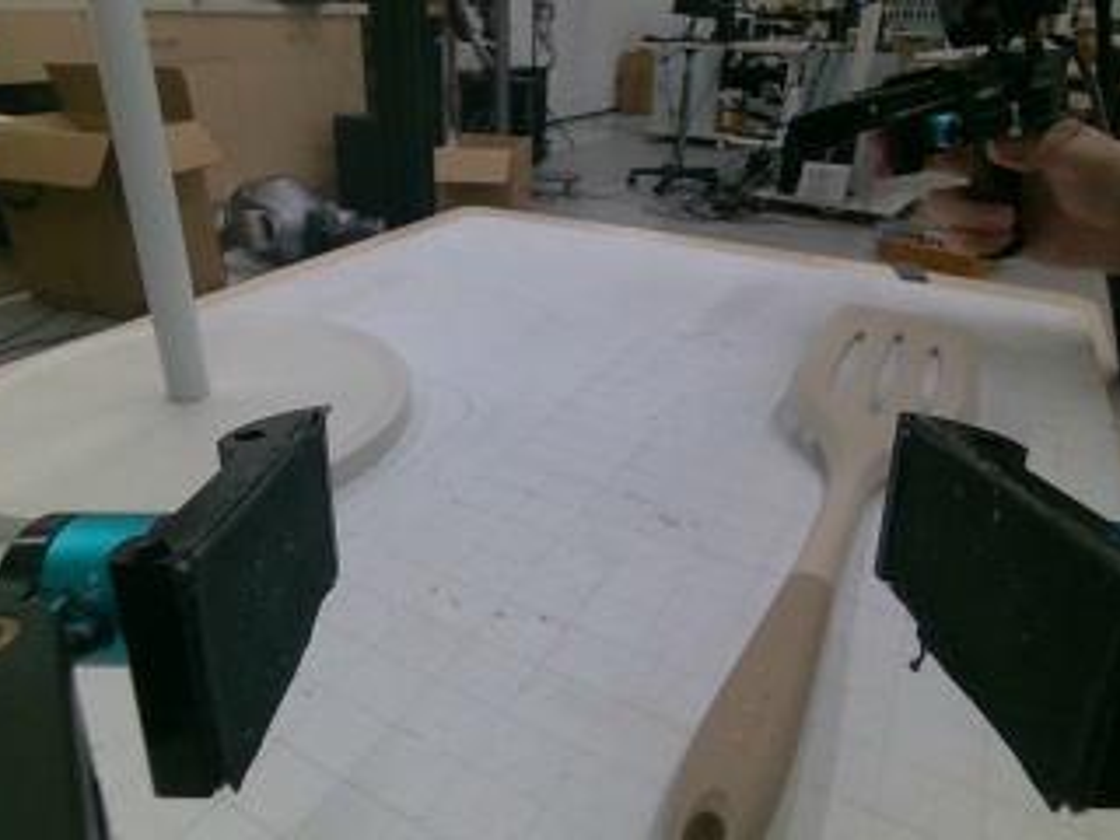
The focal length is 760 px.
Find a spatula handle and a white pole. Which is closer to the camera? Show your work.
Spatula handle: pixel (729, 778), depth ≈ 17.6 cm
White pole: pixel (152, 176), depth ≈ 30.8 cm
Depths: 17.6 < 30.8
Closer to the camera: spatula handle
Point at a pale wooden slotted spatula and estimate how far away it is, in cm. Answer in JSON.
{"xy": [890, 362], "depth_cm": 42.1}
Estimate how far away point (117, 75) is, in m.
0.288
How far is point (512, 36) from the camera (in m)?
3.874
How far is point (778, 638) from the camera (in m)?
0.222
